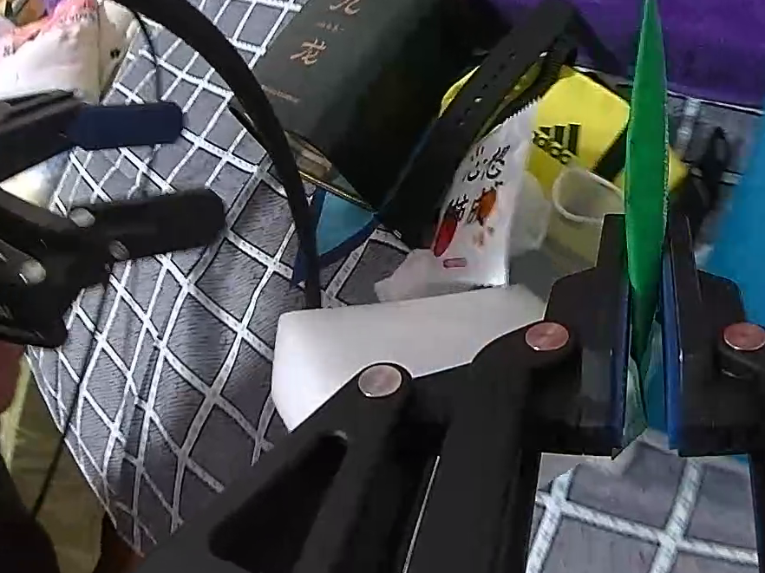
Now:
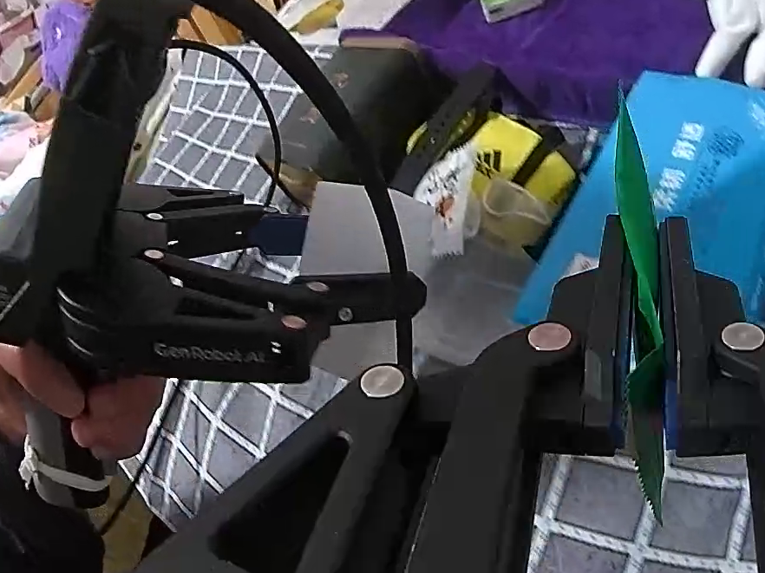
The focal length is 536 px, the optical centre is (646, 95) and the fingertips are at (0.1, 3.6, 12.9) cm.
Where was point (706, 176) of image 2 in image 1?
out of view
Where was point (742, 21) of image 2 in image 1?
out of view
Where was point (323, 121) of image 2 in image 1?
[323, 59]
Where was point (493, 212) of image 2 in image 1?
[568, 215]
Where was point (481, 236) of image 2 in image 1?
[549, 248]
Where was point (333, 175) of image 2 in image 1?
[327, 143]
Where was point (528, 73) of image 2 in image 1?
[608, 16]
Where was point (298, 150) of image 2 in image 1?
[291, 105]
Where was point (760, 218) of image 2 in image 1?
out of view
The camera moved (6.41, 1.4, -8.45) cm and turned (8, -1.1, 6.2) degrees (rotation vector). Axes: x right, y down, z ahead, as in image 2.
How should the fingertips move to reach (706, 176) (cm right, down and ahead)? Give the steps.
Same point in image 1: out of view, so can't triangulate
Depth by eye ≈ 23.1 cm
Right of the camera = (x − centre x) × depth ÷ focal length = (706 − 646) × 23.1 ÷ 536 = 2.6 cm
Down from the camera = (y − centre y) × depth ÷ focal length = (176 − 95) × 23.1 ÷ 536 = 3.5 cm
From the fingertips = (right, down, depth) − fingertips = (2.6, 3.5, 23.1) − (0.1, 3.6, 12.9) = (2.5, -0.1, 10.2) cm
Between the fingers? no
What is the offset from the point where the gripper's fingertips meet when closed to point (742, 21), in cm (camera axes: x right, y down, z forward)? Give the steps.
Same point in image 1: out of view, so can't triangulate
Depth by eye ≈ 35.3 cm
Right of the camera ≈ 6.5 cm
Down from the camera ≈ -5.0 cm
From the fingertips = (right, down, depth) − fingertips = (6.5, -5.0, 35.3) − (0.1, 3.6, 12.9) = (6.4, -8.6, 22.4) cm
Between the fingers? no
